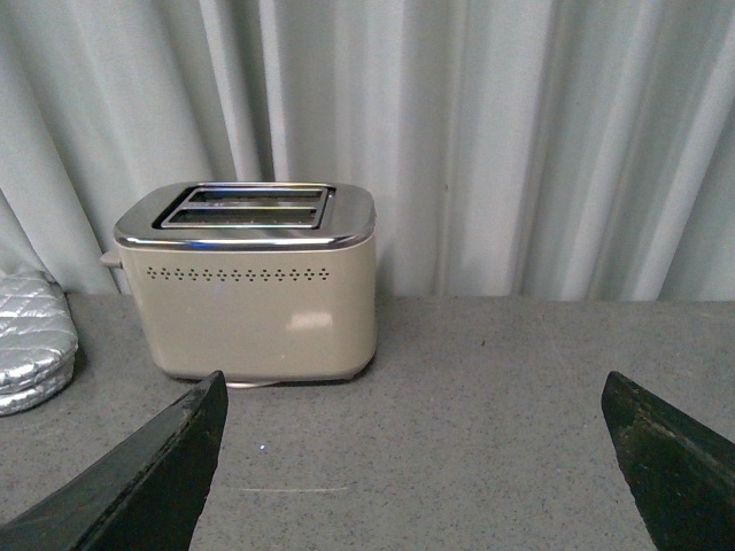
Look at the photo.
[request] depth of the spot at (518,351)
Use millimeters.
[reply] It's 556 millimeters away.
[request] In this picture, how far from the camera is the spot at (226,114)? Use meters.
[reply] Somewhere near 0.550 meters.
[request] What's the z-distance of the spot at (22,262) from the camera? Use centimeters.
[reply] Roughly 64.9 centimeters.
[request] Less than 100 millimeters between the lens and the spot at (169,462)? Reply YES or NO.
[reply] YES
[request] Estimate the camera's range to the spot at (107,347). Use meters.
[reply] I'd estimate 0.566 meters.
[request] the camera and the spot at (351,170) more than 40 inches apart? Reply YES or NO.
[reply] NO
